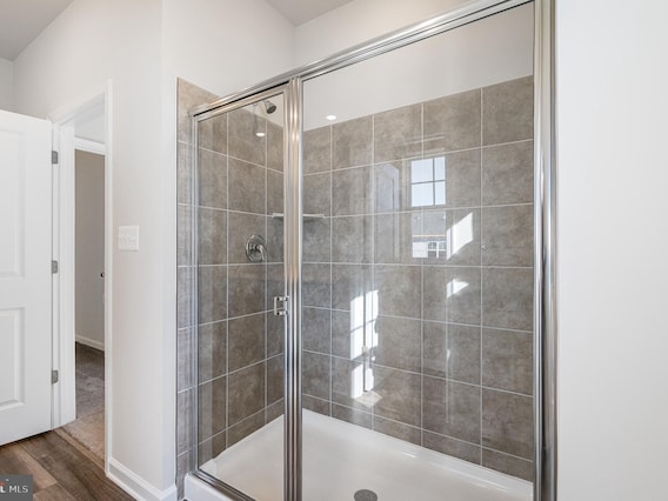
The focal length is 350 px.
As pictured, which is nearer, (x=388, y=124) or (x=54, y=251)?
(x=388, y=124)

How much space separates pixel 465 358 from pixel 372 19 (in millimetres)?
1994

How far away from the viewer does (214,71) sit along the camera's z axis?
1832mm

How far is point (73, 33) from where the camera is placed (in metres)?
2.08

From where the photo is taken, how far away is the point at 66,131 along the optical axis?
227 cm

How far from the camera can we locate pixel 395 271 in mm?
1663

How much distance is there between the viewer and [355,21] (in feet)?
7.11

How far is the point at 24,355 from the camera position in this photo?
2.11 m

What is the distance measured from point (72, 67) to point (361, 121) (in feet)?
6.00

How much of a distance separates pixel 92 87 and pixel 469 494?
9.11 ft

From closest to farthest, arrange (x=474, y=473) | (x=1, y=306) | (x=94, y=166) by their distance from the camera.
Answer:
(x=474, y=473)
(x=1, y=306)
(x=94, y=166)

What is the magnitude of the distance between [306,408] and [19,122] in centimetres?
242

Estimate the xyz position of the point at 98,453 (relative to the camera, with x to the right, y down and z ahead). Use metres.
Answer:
(-1.37, 1.18, 1.98)

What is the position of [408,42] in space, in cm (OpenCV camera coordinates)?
(25, -69, 116)

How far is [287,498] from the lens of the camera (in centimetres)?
138

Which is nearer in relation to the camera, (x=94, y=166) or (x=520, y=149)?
(x=520, y=149)

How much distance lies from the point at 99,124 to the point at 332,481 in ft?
9.03

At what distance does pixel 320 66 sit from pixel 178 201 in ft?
2.94

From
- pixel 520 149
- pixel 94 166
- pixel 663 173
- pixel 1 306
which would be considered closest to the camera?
pixel 663 173

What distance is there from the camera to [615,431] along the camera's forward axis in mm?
685

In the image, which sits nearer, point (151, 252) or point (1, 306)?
point (151, 252)

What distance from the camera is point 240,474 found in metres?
1.57

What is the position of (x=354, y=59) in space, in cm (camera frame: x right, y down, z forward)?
(7, -70, 127)
